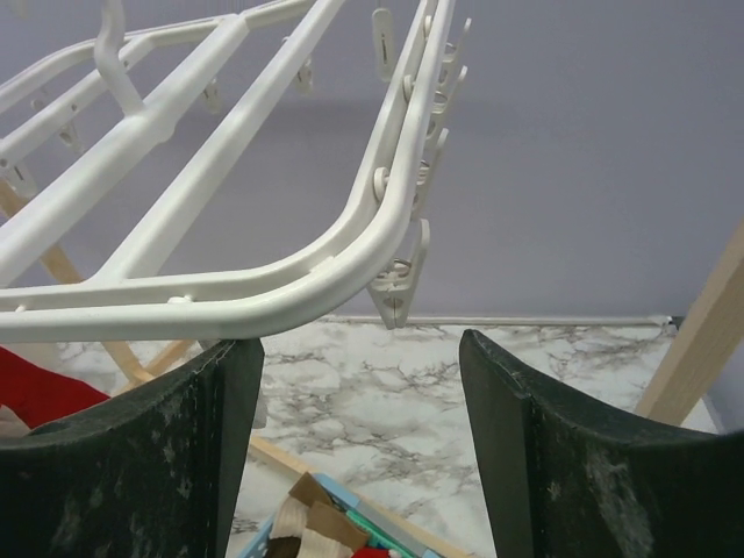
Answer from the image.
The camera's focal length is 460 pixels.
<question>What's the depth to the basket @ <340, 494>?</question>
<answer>about 0.468 m</answer>
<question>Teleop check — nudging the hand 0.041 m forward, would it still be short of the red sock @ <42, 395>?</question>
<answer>yep</answer>
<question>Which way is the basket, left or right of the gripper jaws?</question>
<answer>left</answer>
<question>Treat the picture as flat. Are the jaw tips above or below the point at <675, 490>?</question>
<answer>above</answer>
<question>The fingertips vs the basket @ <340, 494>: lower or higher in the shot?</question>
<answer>higher</answer>
